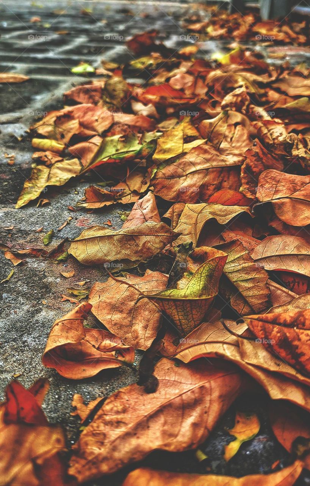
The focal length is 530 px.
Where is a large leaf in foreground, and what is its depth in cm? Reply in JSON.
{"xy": [157, 417], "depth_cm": 34.0}
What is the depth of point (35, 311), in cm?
42.6
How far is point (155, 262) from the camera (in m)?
0.467
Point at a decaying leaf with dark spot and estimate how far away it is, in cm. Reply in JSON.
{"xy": [83, 347], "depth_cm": 38.6}
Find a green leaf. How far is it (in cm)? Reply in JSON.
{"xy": [192, 295], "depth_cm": 38.5}
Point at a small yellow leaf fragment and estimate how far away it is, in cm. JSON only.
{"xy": [241, 432], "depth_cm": 34.1}
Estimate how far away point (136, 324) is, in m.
0.404
